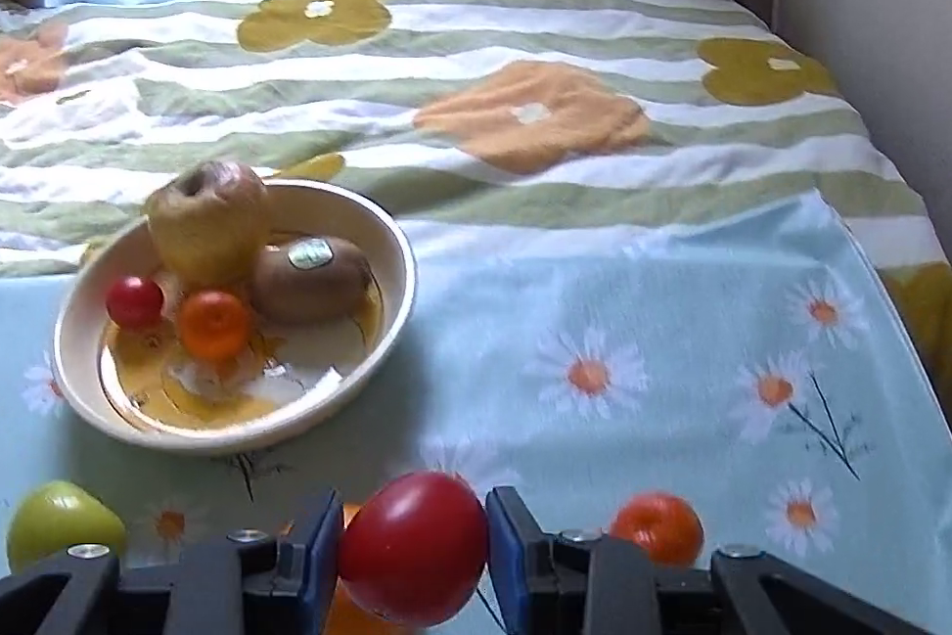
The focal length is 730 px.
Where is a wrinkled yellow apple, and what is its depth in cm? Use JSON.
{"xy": [207, 217], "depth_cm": 37.4}
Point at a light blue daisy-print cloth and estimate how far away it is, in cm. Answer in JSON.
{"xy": [644, 315], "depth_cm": 38.2}
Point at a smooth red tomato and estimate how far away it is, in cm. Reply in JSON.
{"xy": [414, 549], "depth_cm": 12.4}
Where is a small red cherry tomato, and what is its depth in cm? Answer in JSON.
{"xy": [133, 302], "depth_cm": 38.5}
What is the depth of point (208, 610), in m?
0.08
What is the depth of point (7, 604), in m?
0.08
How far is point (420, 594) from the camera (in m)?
0.12
